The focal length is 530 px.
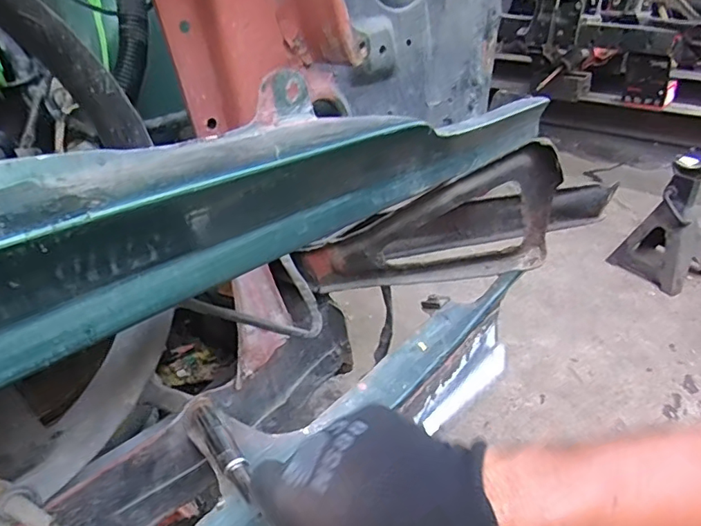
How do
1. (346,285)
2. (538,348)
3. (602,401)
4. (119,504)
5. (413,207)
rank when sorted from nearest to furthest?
(119,504) < (413,207) < (346,285) < (602,401) < (538,348)

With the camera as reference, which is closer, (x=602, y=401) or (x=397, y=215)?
(x=397, y=215)

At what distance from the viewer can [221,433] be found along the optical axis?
35.4 centimetres

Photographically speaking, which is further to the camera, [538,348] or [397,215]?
[538,348]

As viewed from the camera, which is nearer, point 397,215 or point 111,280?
point 111,280

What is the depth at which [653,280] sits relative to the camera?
167.7 centimetres

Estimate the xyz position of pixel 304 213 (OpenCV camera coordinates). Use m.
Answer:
(-0.024, -0.025, 0.283)

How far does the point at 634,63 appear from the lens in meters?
2.146

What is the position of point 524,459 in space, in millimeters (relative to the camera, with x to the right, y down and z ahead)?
(88, 100, 256)

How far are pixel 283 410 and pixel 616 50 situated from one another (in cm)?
256.1

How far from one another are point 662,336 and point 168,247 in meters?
1.532

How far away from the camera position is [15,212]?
0.184 m

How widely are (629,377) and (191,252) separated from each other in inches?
53.58

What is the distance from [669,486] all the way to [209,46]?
382 millimetres

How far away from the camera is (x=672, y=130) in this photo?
240.7 cm

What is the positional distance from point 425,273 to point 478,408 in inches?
34.40

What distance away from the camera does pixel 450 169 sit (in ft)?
1.276

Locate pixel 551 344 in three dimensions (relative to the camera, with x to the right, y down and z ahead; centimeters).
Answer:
(56.6, 23.1, 143.5)

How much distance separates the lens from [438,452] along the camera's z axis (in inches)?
10.81

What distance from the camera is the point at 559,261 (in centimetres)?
182.8

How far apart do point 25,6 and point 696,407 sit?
142.6 cm

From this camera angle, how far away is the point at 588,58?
8.133 feet

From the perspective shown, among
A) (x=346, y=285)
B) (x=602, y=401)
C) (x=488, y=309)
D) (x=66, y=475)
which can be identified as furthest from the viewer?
(x=602, y=401)
